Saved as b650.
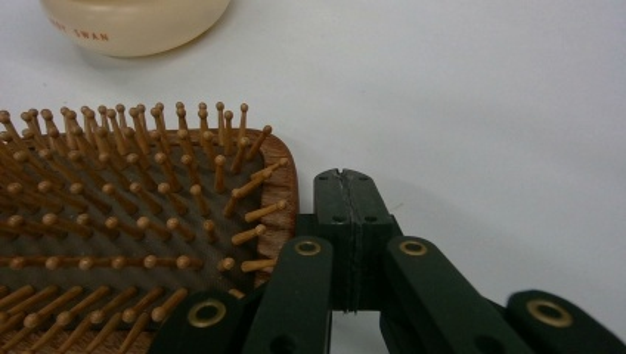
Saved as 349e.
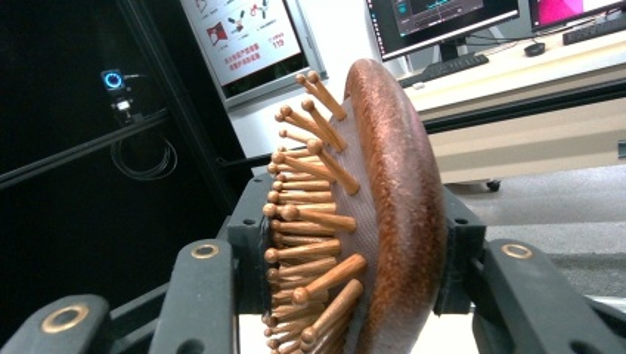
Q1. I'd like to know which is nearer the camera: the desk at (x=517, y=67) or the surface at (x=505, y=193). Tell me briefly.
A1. Pretty sure it's the desk at (x=517, y=67).

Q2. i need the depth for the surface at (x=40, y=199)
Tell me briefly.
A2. It's about 1100 mm away.

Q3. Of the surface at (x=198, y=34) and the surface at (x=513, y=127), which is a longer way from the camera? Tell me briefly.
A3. The surface at (x=198, y=34).

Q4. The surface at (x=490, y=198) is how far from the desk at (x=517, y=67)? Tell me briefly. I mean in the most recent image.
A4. That's roughly 843 mm.

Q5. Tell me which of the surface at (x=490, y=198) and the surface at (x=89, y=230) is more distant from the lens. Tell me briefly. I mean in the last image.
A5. The surface at (x=490, y=198) is further away.

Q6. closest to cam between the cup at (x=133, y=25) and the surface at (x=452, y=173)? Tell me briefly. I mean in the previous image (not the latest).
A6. I'd say the surface at (x=452, y=173).

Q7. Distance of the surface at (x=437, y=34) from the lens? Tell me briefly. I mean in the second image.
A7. Looks like 1466 mm.

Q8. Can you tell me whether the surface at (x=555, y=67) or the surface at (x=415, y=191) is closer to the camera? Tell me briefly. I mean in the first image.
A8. It's the surface at (x=415, y=191).

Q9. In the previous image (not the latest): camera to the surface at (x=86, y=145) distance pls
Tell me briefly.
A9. Around 95 mm.

